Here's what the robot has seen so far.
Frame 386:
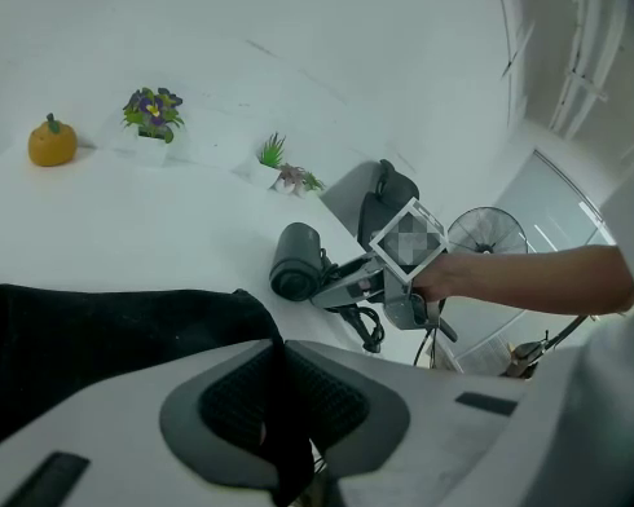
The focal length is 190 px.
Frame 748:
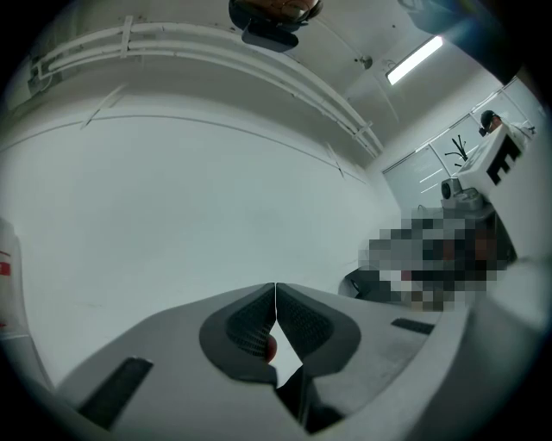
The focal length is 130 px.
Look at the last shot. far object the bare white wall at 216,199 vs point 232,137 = point 232,137
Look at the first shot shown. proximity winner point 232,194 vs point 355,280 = point 355,280
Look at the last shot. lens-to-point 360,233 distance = 44.2 inches
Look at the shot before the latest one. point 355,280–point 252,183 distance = 15.1 inches
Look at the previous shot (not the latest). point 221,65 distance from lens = 10.5 inches
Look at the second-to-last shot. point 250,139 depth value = 17.1 inches
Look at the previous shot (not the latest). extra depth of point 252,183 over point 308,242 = 7.7 inches
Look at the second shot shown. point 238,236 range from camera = 22.8 inches
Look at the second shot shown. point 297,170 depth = 40.7 inches
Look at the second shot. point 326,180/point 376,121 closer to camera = point 326,180
